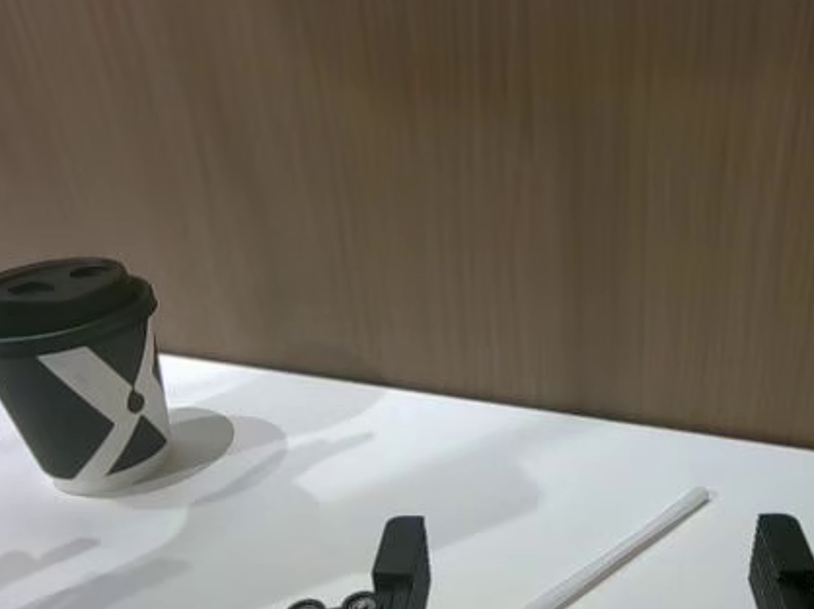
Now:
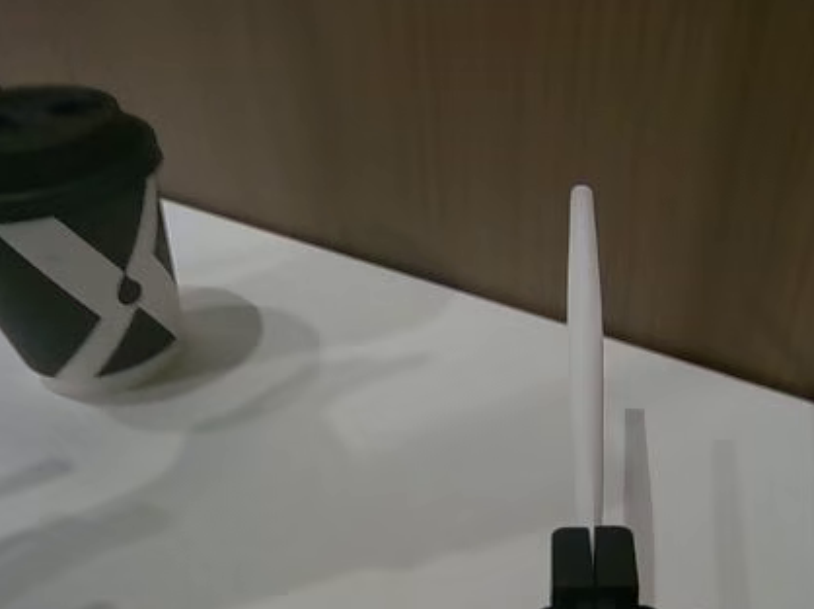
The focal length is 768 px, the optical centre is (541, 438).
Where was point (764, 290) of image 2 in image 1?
[617, 352]
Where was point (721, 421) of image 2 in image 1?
[601, 450]
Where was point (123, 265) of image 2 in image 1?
[132, 381]
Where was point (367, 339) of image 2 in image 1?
[320, 429]
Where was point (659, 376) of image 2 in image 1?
[551, 427]
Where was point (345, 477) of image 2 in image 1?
[321, 521]
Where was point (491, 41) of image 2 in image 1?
[397, 200]
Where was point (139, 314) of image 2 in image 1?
[142, 421]
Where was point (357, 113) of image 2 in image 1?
[297, 261]
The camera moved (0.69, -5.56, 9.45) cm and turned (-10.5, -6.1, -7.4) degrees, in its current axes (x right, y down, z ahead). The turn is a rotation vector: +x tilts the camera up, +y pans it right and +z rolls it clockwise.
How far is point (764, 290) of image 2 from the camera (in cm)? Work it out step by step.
In image 1: (617, 352)
Lens distortion: small
Corrected for the turn = (617, 352) rotated by (10.5, 6.1, 7.4) degrees = (726, 219)
Shift in y = 219 - 290 = -71 px
Pixels from centre = 219 - 438 = -219 px
Depth = (focal length * move down - pixels from centre * move ahead) / shift = (768 * (-5.56) - (-219) * 9.45) / (-71) = (-4270.08 - (-2069.55)) / (-71) = -2200.53 / (-71) = 31.0 cm
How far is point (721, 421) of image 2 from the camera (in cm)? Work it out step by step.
In image 1: (601, 450)
Lens distortion: small
Corrected for the turn = (601, 450) rotated by (10.5, 6.1, 7.4) degrees = (693, 321)
Shift in y = 321 - 421 = -100 px
Pixels from centre = 321 - 438 = -117 px
Depth = (focal length * move down - pixels from centre * move ahead) / shift = (768 * (-5.56) - (-117) * 9.45) / (-100) = (-4270.08 - (-1105.65)) / (-100) = -3164.43 / (-100) = 31.6 cm
